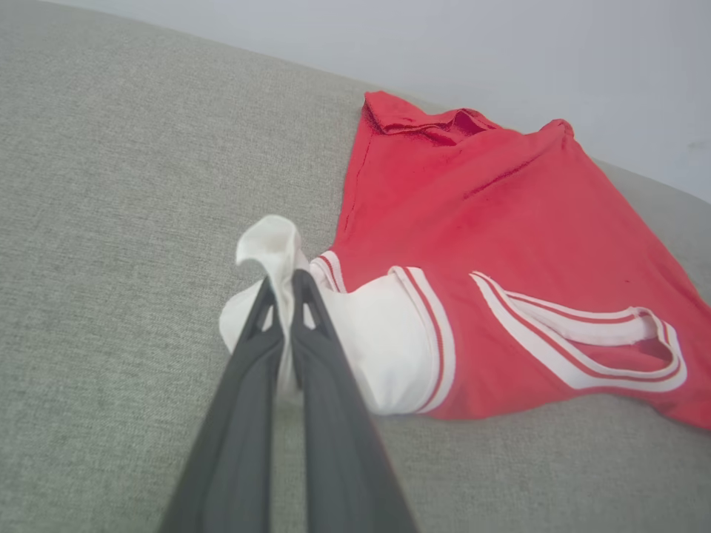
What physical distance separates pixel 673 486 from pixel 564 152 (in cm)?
31.5

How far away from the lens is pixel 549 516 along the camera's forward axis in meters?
0.192

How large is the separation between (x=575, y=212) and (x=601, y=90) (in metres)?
0.433

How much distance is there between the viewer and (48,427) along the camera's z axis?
13.0cm

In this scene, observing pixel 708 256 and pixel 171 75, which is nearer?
pixel 171 75

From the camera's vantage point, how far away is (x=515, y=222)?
0.983 feet

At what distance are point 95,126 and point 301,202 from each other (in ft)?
0.489

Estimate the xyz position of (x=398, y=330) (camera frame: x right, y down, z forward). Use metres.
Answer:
(0.018, 0.027, 0.160)

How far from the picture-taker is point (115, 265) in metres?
0.170

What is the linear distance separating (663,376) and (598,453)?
0.211 ft

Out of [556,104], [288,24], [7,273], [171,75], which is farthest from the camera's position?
[556,104]

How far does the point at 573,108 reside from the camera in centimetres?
65.6

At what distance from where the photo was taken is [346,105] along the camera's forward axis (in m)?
0.348

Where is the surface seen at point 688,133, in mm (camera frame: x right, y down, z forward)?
(613, -246, 707)

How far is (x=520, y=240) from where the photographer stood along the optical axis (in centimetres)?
28.7

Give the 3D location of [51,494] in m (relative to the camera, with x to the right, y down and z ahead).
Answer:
(-0.115, 0.088, 0.122)

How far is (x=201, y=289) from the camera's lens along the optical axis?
0.591ft

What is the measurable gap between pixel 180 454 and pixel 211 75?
30.4 centimetres

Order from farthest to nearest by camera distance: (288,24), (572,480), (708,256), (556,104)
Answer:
(556,104), (288,24), (708,256), (572,480)

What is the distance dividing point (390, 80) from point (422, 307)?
52.9 centimetres

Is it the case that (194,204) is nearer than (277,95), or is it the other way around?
(194,204)

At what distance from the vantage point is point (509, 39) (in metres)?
0.559

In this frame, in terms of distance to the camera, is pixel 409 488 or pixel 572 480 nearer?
pixel 409 488
